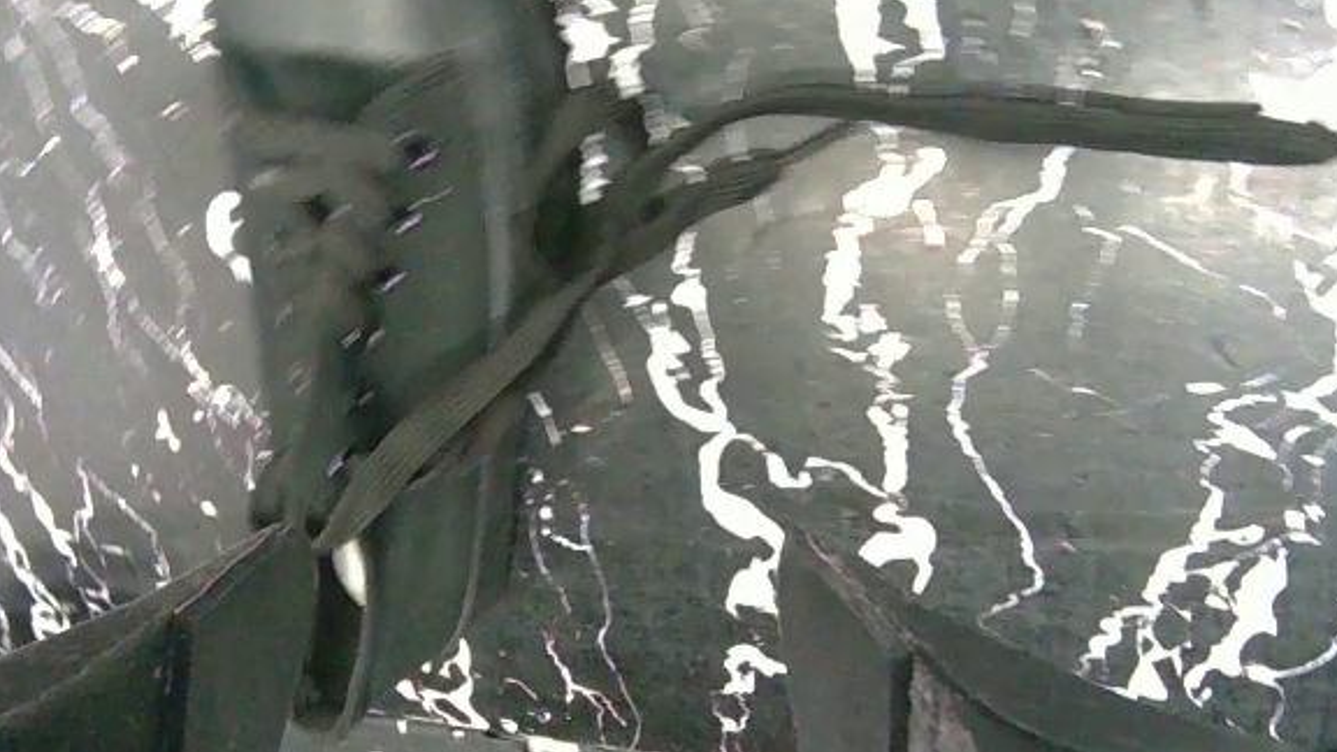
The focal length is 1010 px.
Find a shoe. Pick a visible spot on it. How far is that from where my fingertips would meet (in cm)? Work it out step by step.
Where the fingertips would meet: at (537, 547), depth ≈ 14.9 cm
Shoe: at (388, 22), depth ≈ 21.6 cm
Ahead = object depth − fingertip depth = 21.6 − 14.9 = 6.7 cm
Right of the fingertips ≈ -3.6 cm
Down from the fingertips ≈ -10.5 cm
Total distance = √(ahead² + right² + down²) = √(6.7² + (-3.6)² + (-10.5)²) = 13.0 cm
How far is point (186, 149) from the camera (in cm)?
30.6
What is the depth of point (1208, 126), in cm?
20.7
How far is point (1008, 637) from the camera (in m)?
0.28
